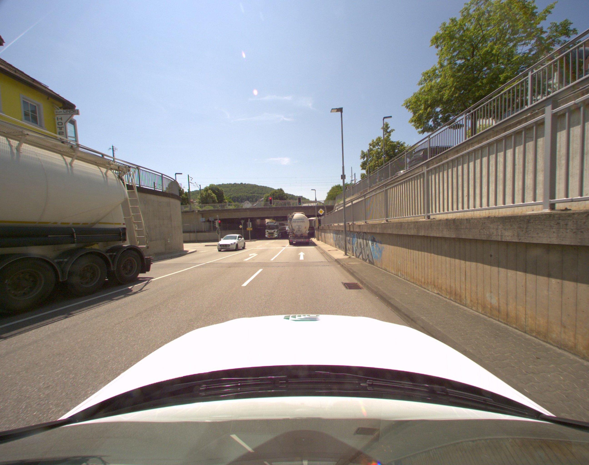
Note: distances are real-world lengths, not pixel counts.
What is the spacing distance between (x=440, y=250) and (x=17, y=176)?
848 cm

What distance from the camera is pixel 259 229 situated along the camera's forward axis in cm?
5856

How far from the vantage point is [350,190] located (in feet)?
91.9

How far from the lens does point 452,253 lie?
408cm

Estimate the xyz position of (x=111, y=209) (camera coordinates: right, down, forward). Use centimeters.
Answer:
(-547, -63, 645)

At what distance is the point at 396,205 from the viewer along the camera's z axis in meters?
6.60

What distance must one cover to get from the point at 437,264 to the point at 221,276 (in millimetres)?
6780

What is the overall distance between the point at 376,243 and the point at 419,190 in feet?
10.7

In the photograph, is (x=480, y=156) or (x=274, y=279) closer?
(x=480, y=156)

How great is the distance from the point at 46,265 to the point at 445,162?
8.61 meters

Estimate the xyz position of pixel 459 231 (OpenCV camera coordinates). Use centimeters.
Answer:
(272, 0, 373)

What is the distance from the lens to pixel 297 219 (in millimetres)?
25052

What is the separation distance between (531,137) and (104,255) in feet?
30.1

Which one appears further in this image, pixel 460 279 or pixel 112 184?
pixel 112 184

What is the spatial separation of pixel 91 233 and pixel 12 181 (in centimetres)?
188

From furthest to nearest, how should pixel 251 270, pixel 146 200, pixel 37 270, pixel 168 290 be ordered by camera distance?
pixel 251 270, pixel 146 200, pixel 168 290, pixel 37 270

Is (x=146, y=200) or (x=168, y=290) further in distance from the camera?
(x=146, y=200)

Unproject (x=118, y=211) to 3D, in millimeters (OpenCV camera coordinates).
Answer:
(-5521, -589, 6737)

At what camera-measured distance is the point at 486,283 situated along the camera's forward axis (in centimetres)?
337

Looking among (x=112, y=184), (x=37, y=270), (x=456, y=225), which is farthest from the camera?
(x=112, y=184)

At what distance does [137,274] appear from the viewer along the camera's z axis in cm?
737

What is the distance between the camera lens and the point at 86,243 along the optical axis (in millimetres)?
5836

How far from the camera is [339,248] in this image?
16.8m
